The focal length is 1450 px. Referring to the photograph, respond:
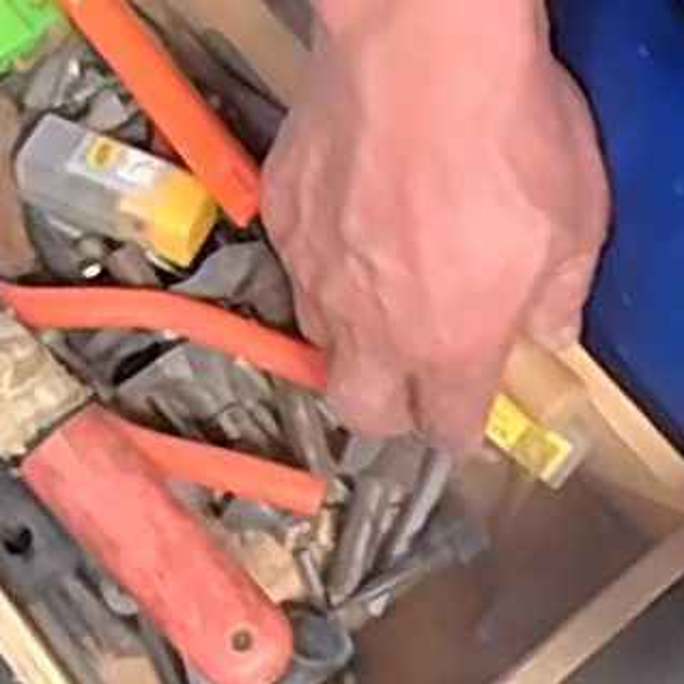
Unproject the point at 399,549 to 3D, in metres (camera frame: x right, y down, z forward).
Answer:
(0.019, 0.070, 0.492)

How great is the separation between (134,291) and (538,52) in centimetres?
18.0

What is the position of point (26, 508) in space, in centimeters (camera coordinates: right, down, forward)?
(-10.5, 5.6, 48.1)

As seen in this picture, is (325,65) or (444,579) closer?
(325,65)

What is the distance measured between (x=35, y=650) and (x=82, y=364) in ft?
0.355

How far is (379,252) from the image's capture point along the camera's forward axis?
0.390 metres

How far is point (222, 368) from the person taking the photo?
50.4 centimetres

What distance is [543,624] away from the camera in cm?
48.6

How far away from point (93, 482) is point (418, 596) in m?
0.117

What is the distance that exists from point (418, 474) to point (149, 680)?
0.113 m

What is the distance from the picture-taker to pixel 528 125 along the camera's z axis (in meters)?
0.371

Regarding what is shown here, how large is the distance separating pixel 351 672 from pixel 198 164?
0.174 meters

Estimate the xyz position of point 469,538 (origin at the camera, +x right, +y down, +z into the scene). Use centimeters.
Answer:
(4.2, 6.5, 48.7)

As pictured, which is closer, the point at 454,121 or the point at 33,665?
the point at 454,121

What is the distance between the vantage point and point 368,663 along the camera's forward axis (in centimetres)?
48.1

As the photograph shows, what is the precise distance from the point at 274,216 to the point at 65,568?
14.4cm

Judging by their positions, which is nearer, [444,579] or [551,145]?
[551,145]

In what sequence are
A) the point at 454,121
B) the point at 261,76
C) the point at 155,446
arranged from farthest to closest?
the point at 261,76, the point at 155,446, the point at 454,121

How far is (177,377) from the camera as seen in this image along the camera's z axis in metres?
0.488

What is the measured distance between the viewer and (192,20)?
54.3cm

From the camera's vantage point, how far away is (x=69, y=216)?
51.3 centimetres

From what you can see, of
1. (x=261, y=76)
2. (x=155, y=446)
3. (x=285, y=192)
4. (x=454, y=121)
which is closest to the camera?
(x=454, y=121)

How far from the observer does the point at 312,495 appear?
47.2cm
